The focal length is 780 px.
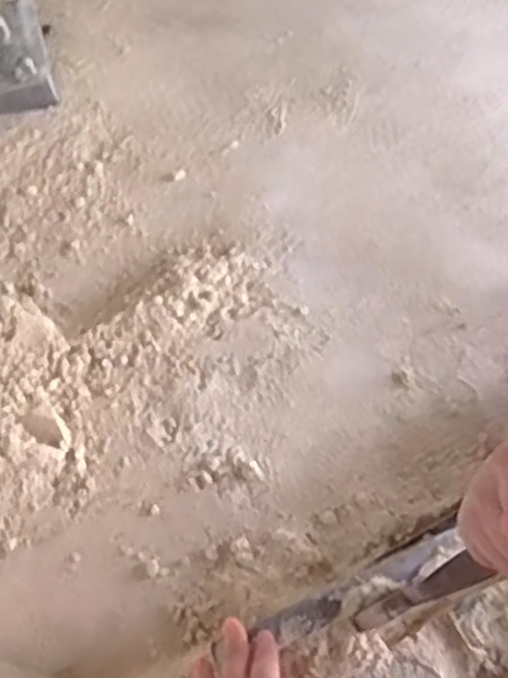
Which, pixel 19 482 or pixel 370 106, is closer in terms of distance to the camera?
pixel 19 482

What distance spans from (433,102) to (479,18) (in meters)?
0.12

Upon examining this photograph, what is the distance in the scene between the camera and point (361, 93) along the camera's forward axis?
31.53 inches

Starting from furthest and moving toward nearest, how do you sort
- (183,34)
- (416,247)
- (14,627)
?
1. (183,34)
2. (416,247)
3. (14,627)

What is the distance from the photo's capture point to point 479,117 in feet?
2.58

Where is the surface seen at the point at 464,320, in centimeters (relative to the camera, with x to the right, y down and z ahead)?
(18.7, -1.6, 70.6)

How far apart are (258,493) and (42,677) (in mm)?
211

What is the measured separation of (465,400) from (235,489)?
8.33 inches

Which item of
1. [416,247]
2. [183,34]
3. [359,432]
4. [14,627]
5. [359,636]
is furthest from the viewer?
[183,34]

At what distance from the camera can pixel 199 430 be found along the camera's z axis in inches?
26.09

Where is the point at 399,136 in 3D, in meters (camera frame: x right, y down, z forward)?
(0.143, -0.201, 0.781)

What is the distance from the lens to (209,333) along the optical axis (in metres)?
0.70

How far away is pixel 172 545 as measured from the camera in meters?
0.62

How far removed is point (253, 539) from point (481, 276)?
0.32 meters

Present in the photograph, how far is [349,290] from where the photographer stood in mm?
721

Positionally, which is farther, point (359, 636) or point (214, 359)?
point (214, 359)

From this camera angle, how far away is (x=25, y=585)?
1.978 ft

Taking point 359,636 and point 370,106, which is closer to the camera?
point 359,636

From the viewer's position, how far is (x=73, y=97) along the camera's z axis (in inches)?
32.99

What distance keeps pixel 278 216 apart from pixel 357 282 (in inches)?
4.03

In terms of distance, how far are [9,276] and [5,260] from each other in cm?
2.0

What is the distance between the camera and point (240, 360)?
0.69m

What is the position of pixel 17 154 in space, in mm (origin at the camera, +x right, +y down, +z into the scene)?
(-246, -191, 800)
